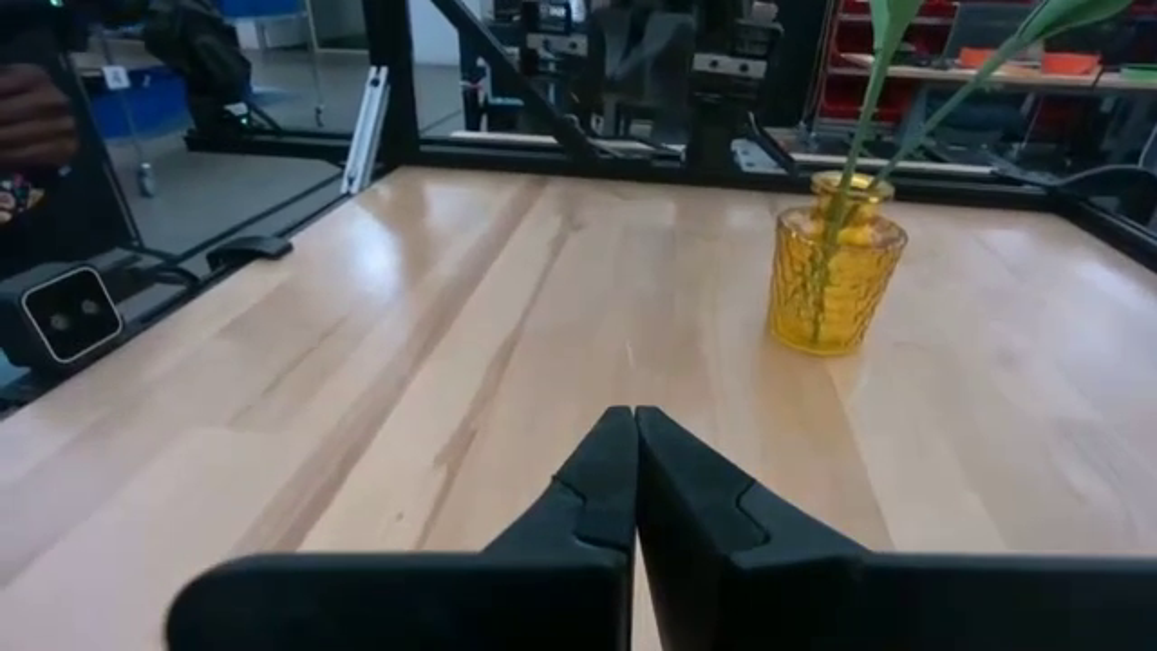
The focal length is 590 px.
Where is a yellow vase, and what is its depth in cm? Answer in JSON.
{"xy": [828, 270], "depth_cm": 33.4}
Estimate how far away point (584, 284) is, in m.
0.43
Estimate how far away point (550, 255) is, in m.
0.47
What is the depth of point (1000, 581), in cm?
3.5
